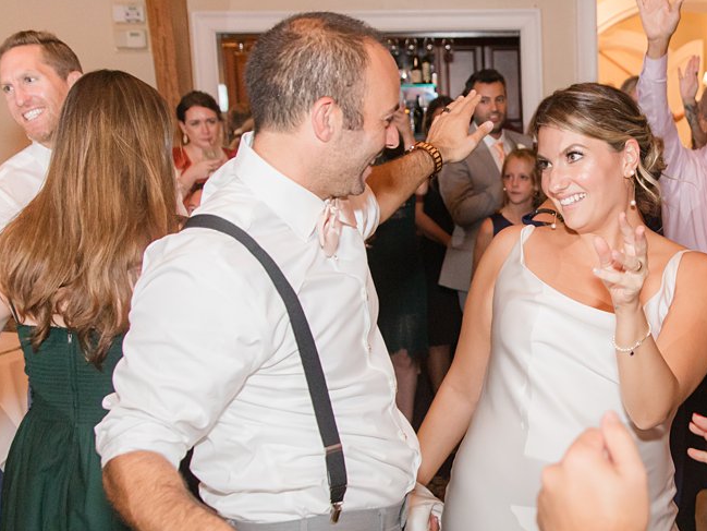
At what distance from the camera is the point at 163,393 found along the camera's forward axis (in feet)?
4.71

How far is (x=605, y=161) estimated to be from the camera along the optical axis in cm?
207

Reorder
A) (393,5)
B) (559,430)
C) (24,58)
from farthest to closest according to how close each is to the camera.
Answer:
1. (393,5)
2. (24,58)
3. (559,430)

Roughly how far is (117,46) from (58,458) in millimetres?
5211

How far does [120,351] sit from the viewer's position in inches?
78.8

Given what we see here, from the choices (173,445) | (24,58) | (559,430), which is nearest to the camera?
(173,445)

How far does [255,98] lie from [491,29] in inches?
211

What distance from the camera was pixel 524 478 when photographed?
1861 mm

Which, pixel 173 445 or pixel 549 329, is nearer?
pixel 173 445

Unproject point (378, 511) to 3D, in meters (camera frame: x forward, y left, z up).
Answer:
(1.59, -0.04, -0.38)

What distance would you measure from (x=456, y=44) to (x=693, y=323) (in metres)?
6.36

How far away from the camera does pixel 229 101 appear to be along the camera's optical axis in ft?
24.4

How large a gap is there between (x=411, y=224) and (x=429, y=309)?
85cm

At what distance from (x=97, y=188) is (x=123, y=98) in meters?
0.18

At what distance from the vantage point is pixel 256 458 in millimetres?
1531

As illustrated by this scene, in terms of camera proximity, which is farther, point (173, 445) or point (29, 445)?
point (29, 445)

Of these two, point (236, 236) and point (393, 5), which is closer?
point (236, 236)

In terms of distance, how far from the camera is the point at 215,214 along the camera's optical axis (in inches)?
61.1

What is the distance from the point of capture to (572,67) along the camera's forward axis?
22.3ft

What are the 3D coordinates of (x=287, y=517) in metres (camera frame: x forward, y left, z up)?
(1.53, 0.09, -0.37)

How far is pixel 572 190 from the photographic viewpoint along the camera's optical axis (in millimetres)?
2058

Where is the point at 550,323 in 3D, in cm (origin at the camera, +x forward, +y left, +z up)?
(193, -38, -11)

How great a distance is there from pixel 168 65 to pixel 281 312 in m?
5.15
